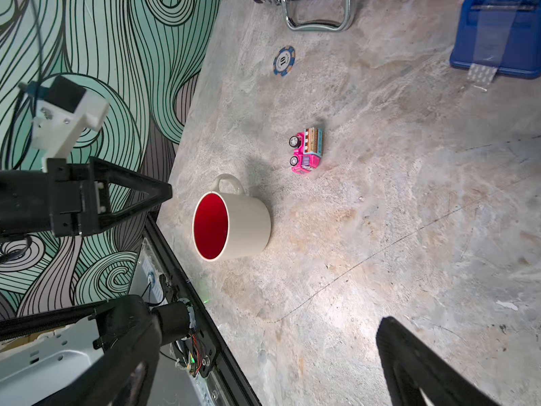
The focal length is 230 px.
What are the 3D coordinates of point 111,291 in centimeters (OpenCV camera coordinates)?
(-47.3, 24.4, 66.3)

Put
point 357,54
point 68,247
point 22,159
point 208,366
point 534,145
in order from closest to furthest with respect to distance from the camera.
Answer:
point 534,145, point 357,54, point 208,366, point 22,159, point 68,247

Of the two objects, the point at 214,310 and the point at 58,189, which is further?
the point at 214,310

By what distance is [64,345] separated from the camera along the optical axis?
304 mm

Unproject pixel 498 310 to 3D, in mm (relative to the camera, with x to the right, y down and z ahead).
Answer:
(172, 76, 177)

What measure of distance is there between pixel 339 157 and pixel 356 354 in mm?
199

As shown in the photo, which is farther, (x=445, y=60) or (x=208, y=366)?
(x=208, y=366)

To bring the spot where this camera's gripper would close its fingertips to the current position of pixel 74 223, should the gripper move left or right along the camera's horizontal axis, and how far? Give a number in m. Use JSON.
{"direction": "left", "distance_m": 0.175}

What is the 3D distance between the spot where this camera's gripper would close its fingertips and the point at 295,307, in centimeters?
21.2

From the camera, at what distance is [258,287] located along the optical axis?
0.332m

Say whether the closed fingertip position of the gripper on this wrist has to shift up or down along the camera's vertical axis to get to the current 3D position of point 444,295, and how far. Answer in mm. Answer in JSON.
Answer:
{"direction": "down", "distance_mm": 23}

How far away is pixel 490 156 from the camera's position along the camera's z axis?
188 millimetres

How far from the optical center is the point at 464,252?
0.192 metres

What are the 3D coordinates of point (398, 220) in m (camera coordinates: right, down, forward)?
(0.124, 0.015, 0.225)

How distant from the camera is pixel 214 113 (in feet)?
1.537

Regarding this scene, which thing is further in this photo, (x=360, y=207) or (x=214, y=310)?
(x=214, y=310)

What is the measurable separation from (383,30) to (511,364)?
0.304m

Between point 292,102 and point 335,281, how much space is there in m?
0.235

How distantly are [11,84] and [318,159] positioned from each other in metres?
0.537

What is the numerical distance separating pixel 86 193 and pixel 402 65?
1.079 feet

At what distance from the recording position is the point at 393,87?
241 mm

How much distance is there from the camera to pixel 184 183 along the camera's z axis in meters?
0.520

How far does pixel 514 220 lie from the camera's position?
176 millimetres

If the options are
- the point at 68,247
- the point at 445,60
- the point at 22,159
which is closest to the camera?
the point at 445,60

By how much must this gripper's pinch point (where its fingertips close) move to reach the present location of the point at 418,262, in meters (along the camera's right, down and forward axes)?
(0.137, 0.000, 0.116)

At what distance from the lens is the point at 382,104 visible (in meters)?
0.247

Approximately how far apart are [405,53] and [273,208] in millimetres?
222
